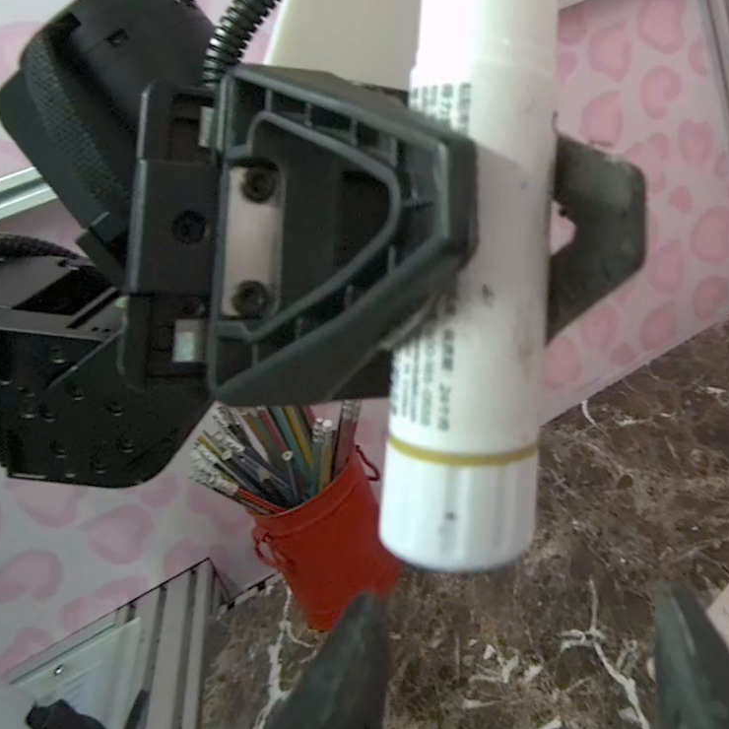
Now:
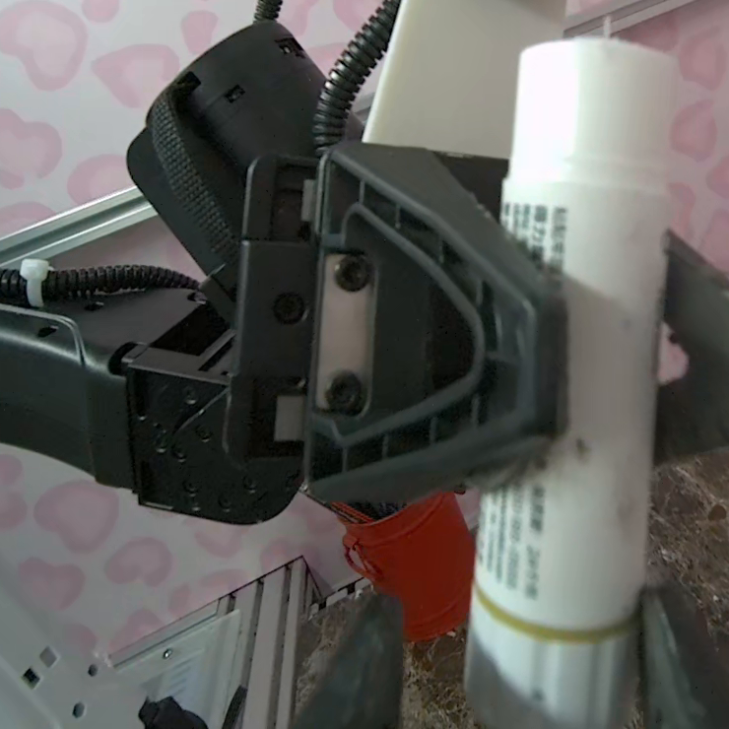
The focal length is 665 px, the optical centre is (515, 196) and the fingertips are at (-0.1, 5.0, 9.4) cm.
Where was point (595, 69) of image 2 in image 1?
out of view
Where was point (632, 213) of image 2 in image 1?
[529, 90]
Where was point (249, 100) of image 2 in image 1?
[134, 47]
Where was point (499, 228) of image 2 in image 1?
[409, 109]
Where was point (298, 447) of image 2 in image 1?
[200, 367]
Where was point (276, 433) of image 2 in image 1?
[175, 354]
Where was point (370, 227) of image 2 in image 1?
[278, 129]
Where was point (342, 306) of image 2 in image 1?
[247, 218]
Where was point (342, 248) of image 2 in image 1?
[247, 159]
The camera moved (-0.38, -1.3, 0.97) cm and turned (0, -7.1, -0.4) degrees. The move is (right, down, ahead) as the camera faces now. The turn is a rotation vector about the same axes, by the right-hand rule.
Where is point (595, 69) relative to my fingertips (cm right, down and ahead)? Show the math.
Match in image 1: out of view, so can't triangulate
Depth by eye ≈ 9.1 cm
Right of the camera = (x − centre x) × depth ÷ focal length = (595 − 515) × 9.1 ÷ 665 = 1.1 cm
Down from the camera = (y − centre y) × depth ÷ focal length = (69 − 196) × 9.1 ÷ 665 = -1.7 cm
Offset = (right, down, depth) − fingertips = (1.1, -1.7, 9.1) − (-0.1, 5.0, 9.4) = (1.2, -6.7, -0.3) cm
Would the fingertips close on that exact spot? no
